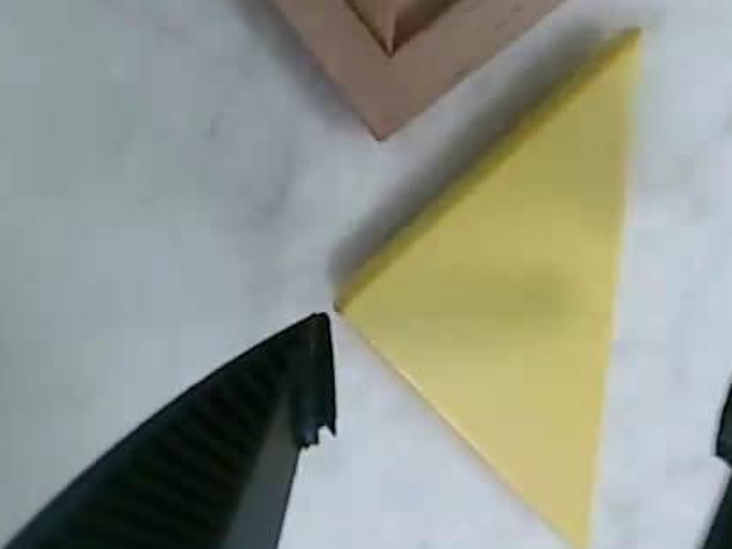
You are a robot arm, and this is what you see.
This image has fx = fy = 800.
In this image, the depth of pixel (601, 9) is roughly 13.5 centimeters.
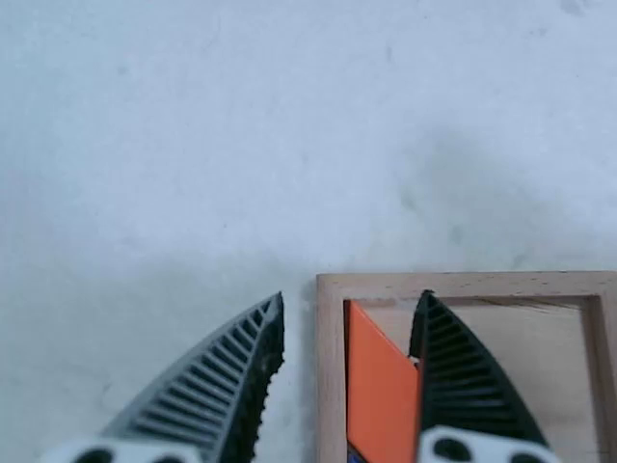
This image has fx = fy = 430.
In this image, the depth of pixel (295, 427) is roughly 15.7 centimeters.
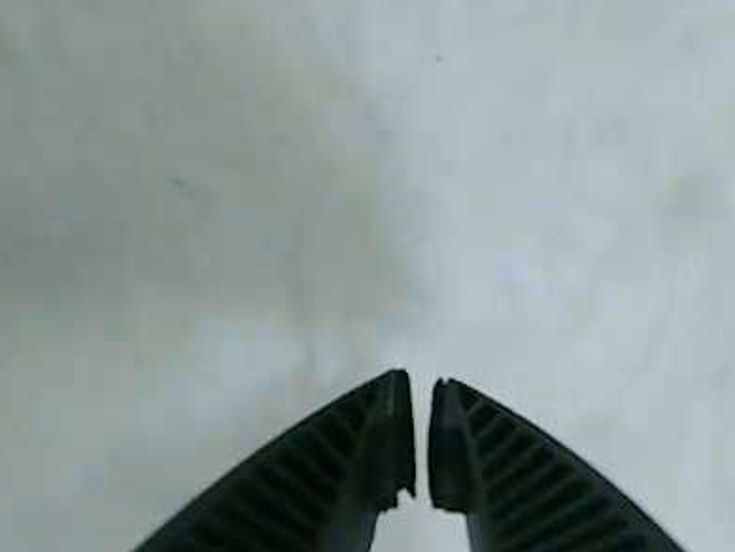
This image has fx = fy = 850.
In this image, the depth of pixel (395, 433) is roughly 11.8 centimeters.
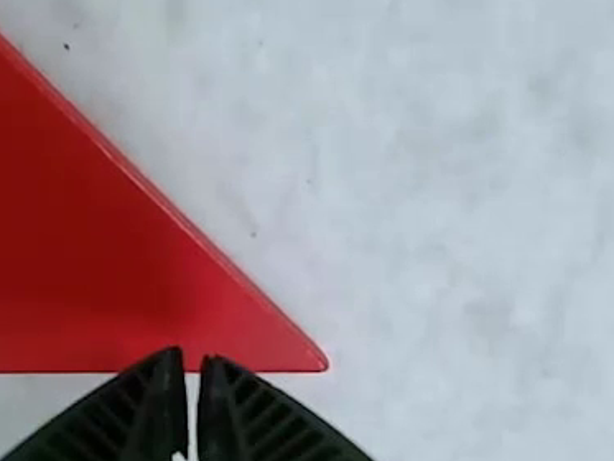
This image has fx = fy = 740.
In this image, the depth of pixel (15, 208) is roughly 13.2 centimeters.
